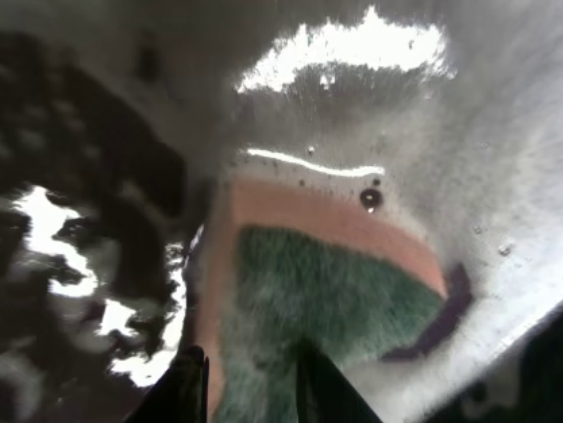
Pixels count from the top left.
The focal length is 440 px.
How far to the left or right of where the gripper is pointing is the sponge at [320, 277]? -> 1.7 cm right
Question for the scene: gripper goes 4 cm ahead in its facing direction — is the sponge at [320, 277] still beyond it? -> No
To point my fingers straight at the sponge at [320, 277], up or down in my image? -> Up
